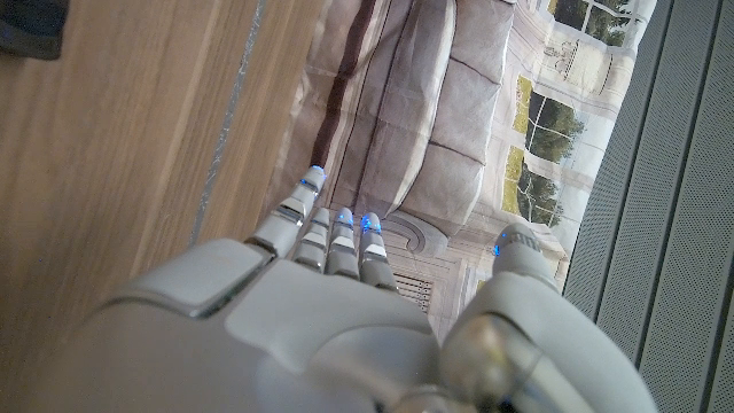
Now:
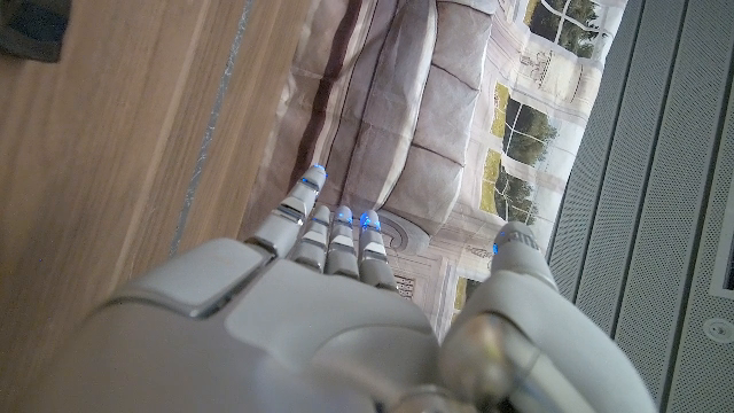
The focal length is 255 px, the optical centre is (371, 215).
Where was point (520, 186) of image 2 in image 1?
[543, 184]
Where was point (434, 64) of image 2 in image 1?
[452, 58]
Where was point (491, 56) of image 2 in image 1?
[513, 48]
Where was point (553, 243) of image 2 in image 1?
[577, 245]
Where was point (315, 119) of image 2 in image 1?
[330, 119]
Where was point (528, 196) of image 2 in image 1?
[552, 195]
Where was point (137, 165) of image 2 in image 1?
[149, 170]
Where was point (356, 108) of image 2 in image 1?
[371, 106]
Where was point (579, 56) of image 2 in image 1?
[609, 45]
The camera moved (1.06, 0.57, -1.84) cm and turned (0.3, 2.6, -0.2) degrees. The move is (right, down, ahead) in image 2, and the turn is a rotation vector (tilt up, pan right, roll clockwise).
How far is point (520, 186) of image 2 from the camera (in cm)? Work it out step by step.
Match in image 1: (543, 184)
Lens distortion: small
With the camera's turn undone = (543, 184) rotated by (-0.3, -2.6, 0.2) degrees = (527, 187)
Shift in x = 527 - 520 = 7 px, too small to triangulate
Depth ~ 74.4 cm
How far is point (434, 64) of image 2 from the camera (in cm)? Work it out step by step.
Match in image 1: (452, 58)
Lens distortion: small, but non-square pixels can throw off triangulation
Depth ~ 59.8 cm
